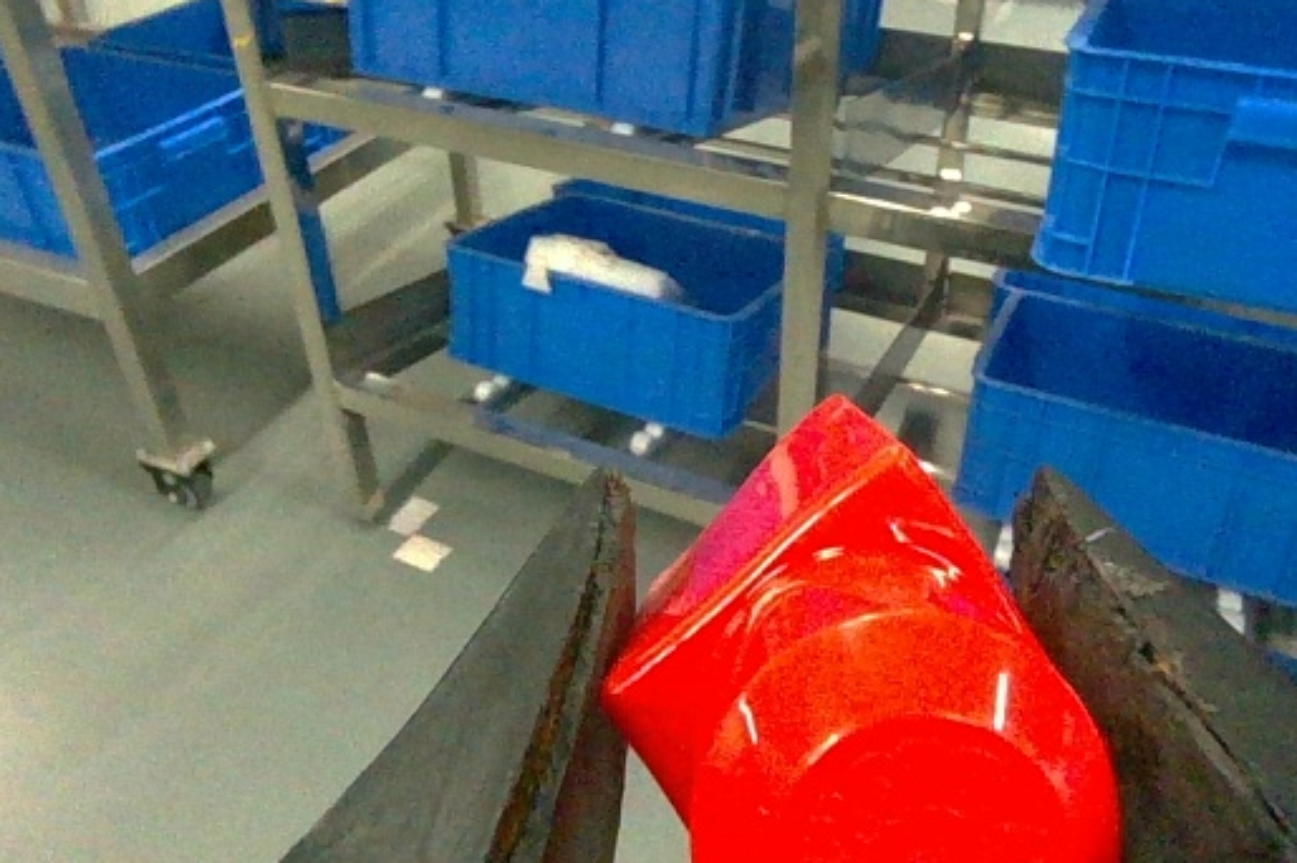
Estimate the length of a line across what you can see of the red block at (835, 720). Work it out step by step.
True size: about 3.0 cm
Opposite edges: (682, 820), (1016, 603)
Size in the image = sqrt((1016 - 682)^2 + (820 - 603)^2) = 398 px
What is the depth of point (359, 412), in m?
1.333
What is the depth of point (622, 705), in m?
0.066
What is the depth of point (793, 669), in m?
0.072
